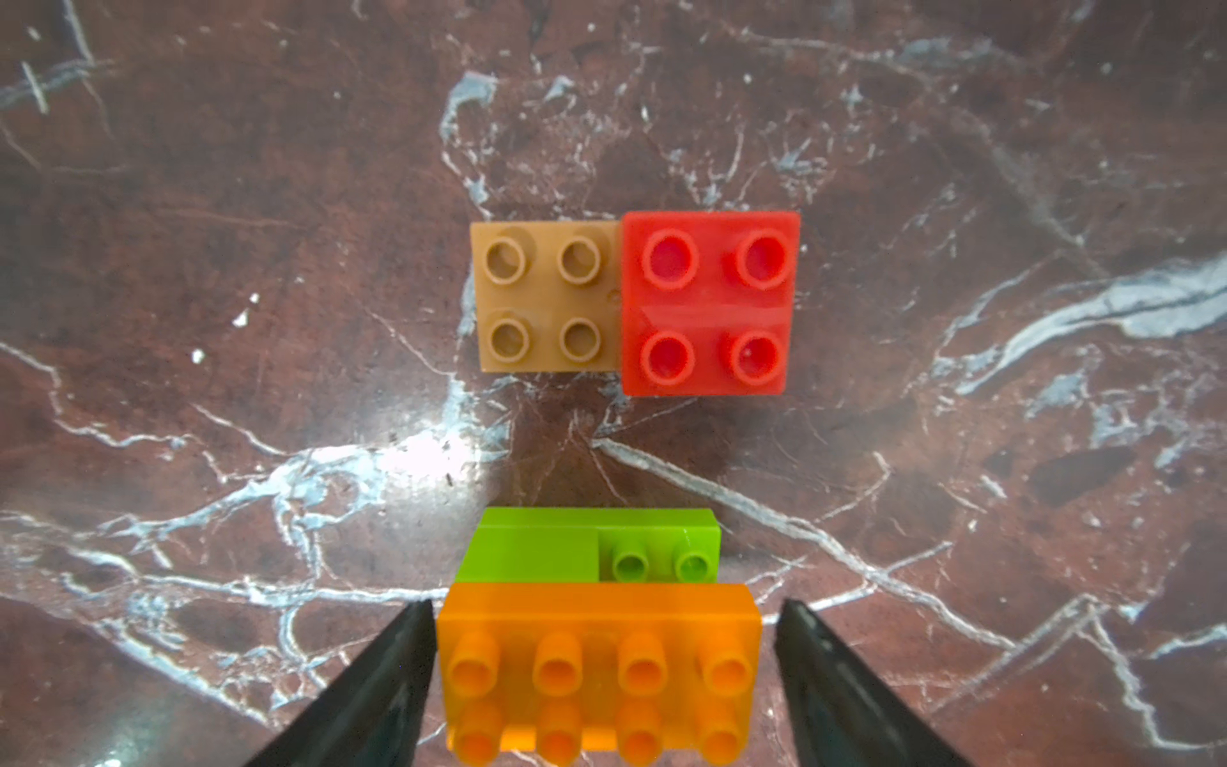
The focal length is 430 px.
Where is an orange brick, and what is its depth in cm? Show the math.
Pixel: (594, 666)
Opposite edges: (442, 674), (756, 674)
Apparent size = 756 - 442 = 314 px
Actual size ≈ 5.7 cm
Depth = focal length × actual size / apparent size = 430 × 5.7 / 314 = 7.8 cm
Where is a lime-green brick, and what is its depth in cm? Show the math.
Pixel: (530, 544)
Opposite edges: (470, 544), (719, 545)
Apparent size = √((719 - 470)² + (545 - 544)²) = 249 px
Actual size ≈ 6.1 cm
Depth = focal length × actual size / apparent size = 430 × 6.1 / 249 = 10.5 cm
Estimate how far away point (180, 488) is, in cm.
11.8
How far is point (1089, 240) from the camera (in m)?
0.107
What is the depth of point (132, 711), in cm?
13.5
